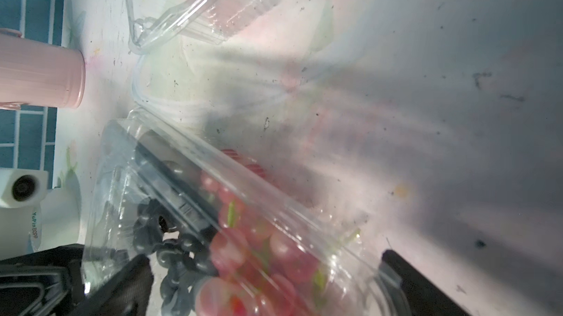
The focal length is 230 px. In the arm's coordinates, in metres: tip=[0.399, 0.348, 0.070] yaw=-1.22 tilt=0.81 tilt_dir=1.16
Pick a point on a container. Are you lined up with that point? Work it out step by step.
Container: pixel (21, 71)
Where the gripper would land if lowered straight down: (314, 224)
Gap right in the picture ≈ -0.378 m
Gap up in the picture ≈ 0.131 m
Picture right, in the arm's axes = (cos(yaw), sin(yaw)) = (cos(-1.22), sin(-1.22)) = (0.344, -0.939)
Picture up, in the arm's axes = (-sin(yaw), cos(yaw)) = (0.939, 0.344)
Move = gap right · picture right + gap up · picture up = -0.378 · (0.344, -0.939) + 0.131 · (0.939, 0.344) = (-0.007, 0.400) m
Target = tip + move = (0.399, 0.348) + (-0.007, 0.400) = (0.392, 0.748) m
Length of the move = √((-0.007)² + 0.400²) = 0.400 m
Lined up (within 0.02 m)? 0.400 ≥ 0.02, so no
